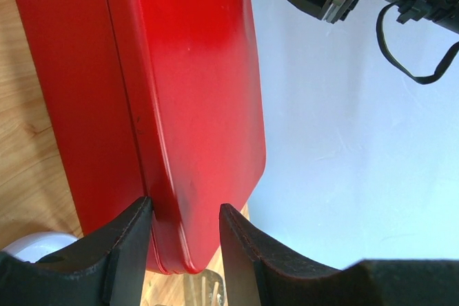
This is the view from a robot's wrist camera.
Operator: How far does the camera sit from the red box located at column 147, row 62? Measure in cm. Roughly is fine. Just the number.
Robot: 12
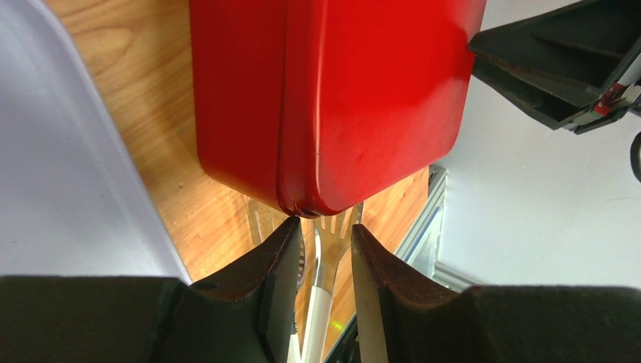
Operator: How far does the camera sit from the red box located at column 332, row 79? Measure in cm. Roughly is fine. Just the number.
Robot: 11
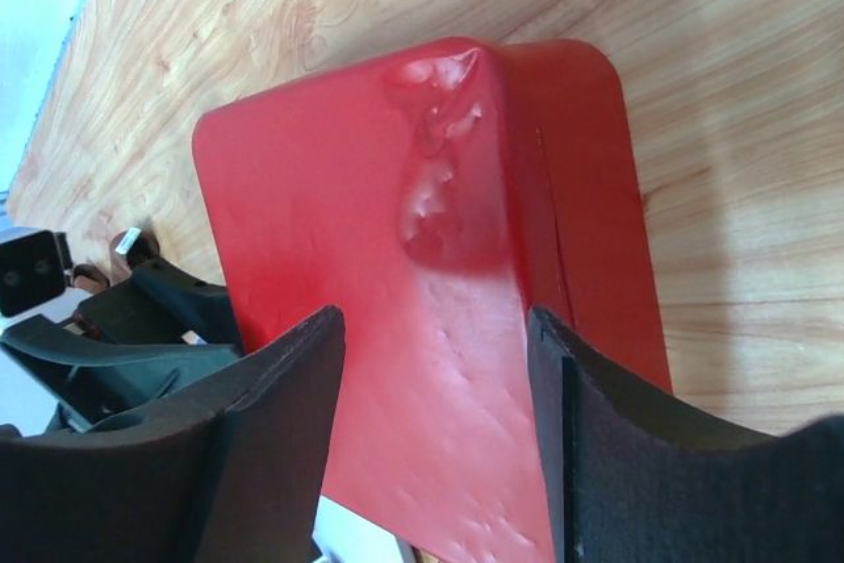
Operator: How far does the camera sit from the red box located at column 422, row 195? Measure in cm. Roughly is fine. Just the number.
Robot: 16
